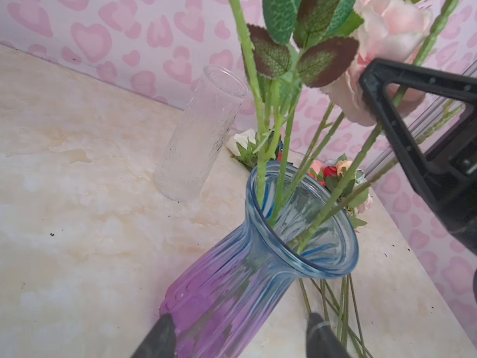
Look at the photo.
Suppose a gust pushed the pale pink flower located at [393, 30] leftward in the camera's view. Would that bring it nearer to the vase located at [225, 294] side to side?
Yes
In the camera image, which way does the gripper travel when it goes straight from the vase located at [225, 294] over to the pale pink flower located at [393, 30]: right or left?
Right
Does the pale pink flower located at [393, 30] fail to be farther from the camera than the vase located at [225, 294]?
Yes
If a banner gradually covered the image from the top down, which of the pale pink flower located at [393, 30] or the vase located at [225, 294] would be hidden first?
The pale pink flower
